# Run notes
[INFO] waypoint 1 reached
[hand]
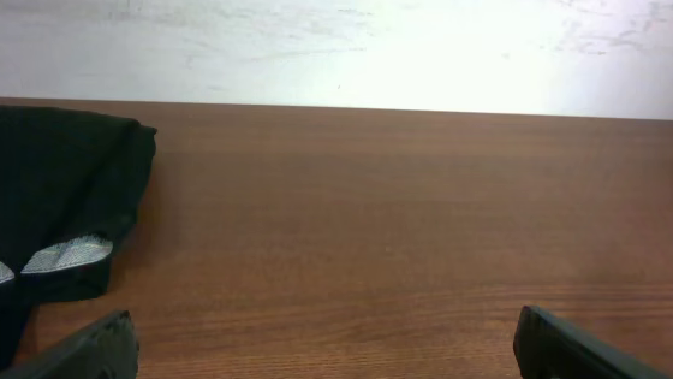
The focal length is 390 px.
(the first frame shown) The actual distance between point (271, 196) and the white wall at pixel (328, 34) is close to 28.5 cm.
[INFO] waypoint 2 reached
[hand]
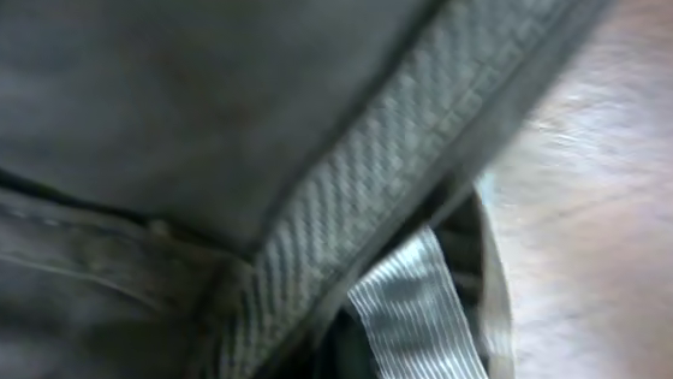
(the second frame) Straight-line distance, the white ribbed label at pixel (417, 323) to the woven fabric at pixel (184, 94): 7.3 cm.
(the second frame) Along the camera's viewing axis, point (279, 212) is 8.6 cm out.
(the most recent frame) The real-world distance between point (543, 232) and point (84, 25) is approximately 11.6 cm.
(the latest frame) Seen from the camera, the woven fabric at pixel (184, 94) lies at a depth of 7.7 cm.
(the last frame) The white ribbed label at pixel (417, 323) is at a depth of 9.4 cm.
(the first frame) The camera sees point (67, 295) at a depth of 27.6 cm.
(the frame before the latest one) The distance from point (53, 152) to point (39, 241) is 10.3 cm.
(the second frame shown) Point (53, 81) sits 7.1 cm from the camera.
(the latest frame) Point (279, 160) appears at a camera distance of 8.4 cm.
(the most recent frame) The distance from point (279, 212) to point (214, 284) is 2.4 cm.
